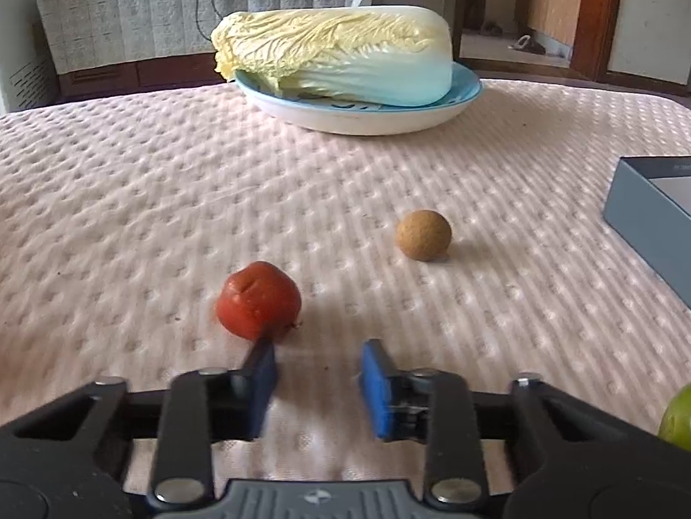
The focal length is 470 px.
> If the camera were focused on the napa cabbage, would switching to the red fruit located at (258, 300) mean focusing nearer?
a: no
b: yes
b: yes
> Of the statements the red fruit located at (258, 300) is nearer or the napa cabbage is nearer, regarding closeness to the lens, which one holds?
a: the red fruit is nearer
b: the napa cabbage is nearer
a: the red fruit is nearer
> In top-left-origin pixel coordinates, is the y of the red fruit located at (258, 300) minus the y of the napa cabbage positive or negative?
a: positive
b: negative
a: positive
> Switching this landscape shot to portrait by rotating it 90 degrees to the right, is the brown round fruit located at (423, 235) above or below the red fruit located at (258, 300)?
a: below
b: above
a: below
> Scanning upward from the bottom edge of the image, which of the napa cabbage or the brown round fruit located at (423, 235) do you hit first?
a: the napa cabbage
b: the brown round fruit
b: the brown round fruit
